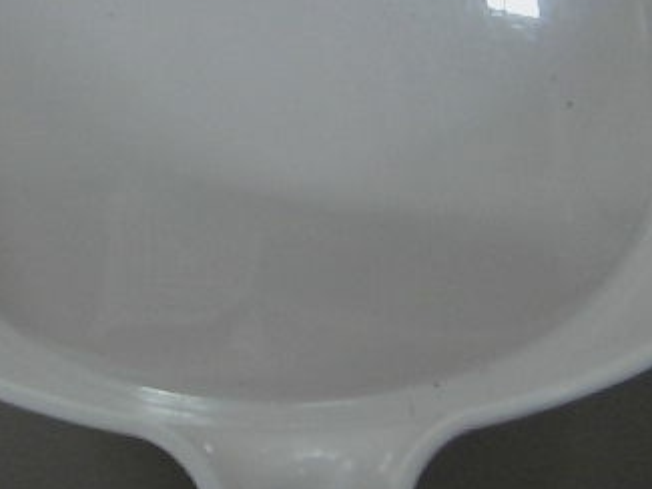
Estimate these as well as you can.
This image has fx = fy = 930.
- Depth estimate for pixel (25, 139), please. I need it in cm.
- 25.5 centimeters.
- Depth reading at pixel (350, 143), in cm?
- 24.9 centimeters.
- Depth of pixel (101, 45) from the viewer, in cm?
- 25.8 centimeters.
